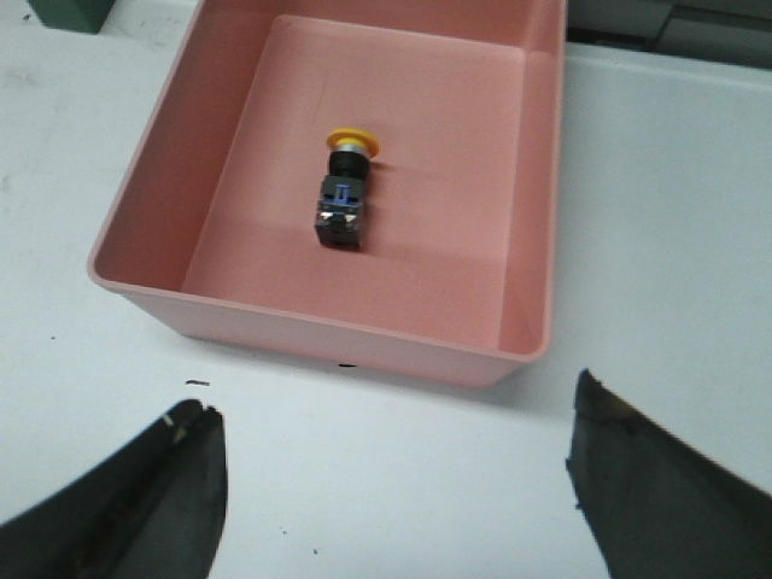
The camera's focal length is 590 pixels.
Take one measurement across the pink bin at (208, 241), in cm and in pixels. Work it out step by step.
Real size ≈ 23.5 cm
Edge pixels: (128, 174), (555, 195)
Size in the image = √((555 − 128)² + (195 − 174)²) = 428 px
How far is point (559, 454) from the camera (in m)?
0.37
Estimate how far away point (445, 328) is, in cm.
39.7
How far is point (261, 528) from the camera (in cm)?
34.8
